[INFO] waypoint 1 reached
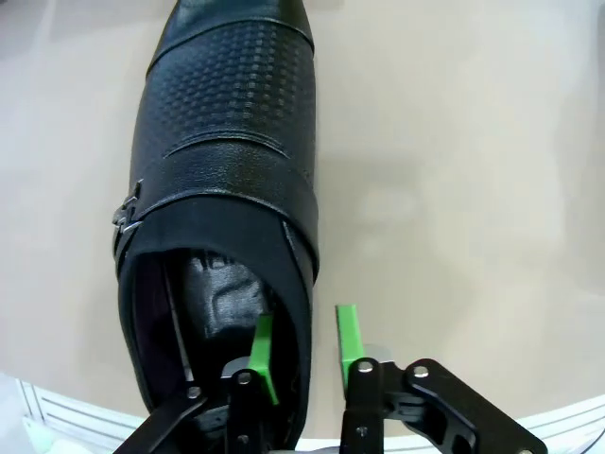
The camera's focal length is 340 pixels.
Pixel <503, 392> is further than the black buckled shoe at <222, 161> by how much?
Around 9.7 cm deeper.
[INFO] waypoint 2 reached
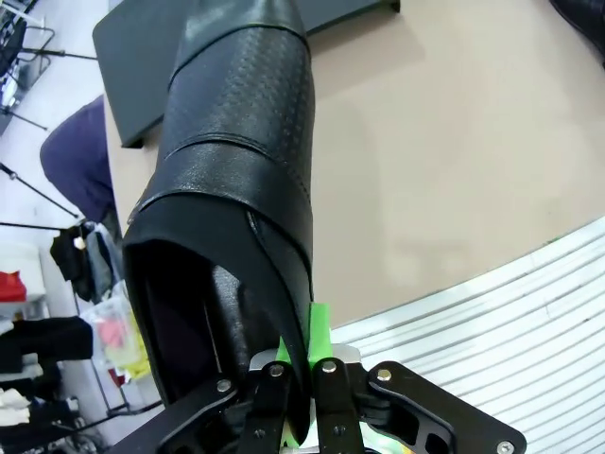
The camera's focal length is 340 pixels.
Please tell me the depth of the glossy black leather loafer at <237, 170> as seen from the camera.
10.8 cm.
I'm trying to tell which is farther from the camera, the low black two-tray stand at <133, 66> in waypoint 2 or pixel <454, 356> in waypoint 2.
The more distant is the low black two-tray stand at <133, 66> in waypoint 2.
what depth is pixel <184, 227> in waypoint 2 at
Looks like 9.5 cm.
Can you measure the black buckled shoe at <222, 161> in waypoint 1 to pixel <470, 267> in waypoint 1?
~15.9 cm
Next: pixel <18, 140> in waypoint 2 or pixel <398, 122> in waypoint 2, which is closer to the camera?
Pixel <398, 122> in waypoint 2 is nearer the lens.
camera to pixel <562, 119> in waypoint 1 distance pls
Somewhere near 17.8 cm.
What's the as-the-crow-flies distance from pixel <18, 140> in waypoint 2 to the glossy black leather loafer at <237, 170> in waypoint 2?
Roughly 349.1 cm.
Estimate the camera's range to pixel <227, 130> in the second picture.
It's 11.6 cm away.
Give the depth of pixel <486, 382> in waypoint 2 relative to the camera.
Pixel <486, 382> in waypoint 2 sits about 35.3 cm away.
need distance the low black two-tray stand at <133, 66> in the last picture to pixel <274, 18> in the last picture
About 41.5 cm, straight-line.
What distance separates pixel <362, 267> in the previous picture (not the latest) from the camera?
Looks like 19.2 cm.
